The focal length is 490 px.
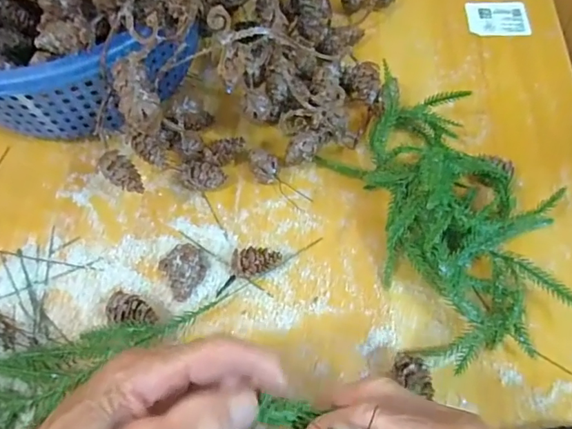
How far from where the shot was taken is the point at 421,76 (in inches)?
17.95

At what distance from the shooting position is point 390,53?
471 mm

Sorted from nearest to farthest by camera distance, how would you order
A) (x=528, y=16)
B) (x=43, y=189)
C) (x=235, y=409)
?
(x=235, y=409) < (x=43, y=189) < (x=528, y=16)

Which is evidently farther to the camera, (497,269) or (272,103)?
(272,103)

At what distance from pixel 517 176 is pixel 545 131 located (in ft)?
0.18

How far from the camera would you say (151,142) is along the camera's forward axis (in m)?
0.36

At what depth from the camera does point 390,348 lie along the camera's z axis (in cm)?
32.7

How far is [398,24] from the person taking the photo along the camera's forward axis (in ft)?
1.63

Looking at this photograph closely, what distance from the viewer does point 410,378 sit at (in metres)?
0.30

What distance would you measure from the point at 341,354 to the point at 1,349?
236 mm

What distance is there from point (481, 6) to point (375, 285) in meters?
0.34

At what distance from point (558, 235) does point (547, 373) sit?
10.9 centimetres

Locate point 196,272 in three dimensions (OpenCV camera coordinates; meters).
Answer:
(-0.066, 0.043, 0.359)

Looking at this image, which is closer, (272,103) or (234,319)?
(234,319)

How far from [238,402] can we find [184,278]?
15.9 centimetres

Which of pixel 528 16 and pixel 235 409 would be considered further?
pixel 528 16

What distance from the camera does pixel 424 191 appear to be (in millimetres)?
348

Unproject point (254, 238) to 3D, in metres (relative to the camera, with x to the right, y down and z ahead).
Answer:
(-0.024, 0.020, 0.380)

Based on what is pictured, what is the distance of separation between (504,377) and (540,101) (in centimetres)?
25.4

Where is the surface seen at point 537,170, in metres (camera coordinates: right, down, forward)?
(0.208, -0.036, 0.393)

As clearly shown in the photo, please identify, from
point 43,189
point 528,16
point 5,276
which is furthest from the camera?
point 528,16

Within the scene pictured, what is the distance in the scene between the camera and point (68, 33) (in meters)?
0.32

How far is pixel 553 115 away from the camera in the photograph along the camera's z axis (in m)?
0.42
